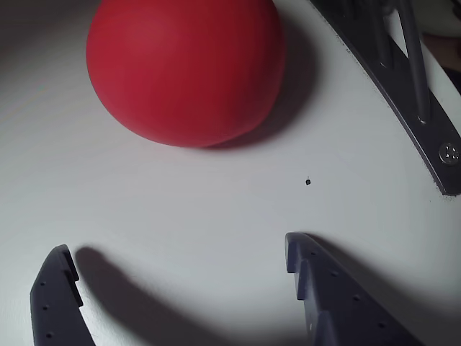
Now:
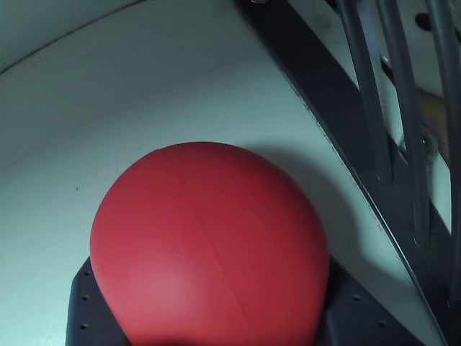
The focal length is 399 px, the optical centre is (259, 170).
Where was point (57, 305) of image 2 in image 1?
[80, 150]
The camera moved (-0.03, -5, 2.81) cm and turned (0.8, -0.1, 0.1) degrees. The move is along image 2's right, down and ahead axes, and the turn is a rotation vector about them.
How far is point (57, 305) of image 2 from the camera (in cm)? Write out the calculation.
Match in image 1: (80, 150)
Lens distortion: too large to triangulate
Depth ~ 10.6 cm
